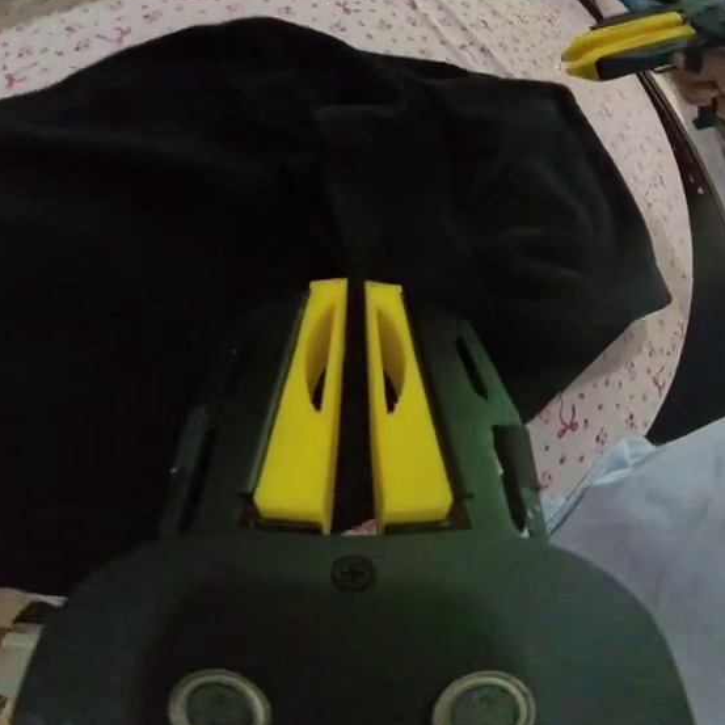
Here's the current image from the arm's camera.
From the lens, the point at [45, 344] is about 15.5 cm away.
The distance from the camera to the point at [581, 437] is 30.3 cm.
The distance between the lens and the point at [209, 585] is 5.1 cm.
The photo places the point at [180, 154] at a depth of 18.3 cm.
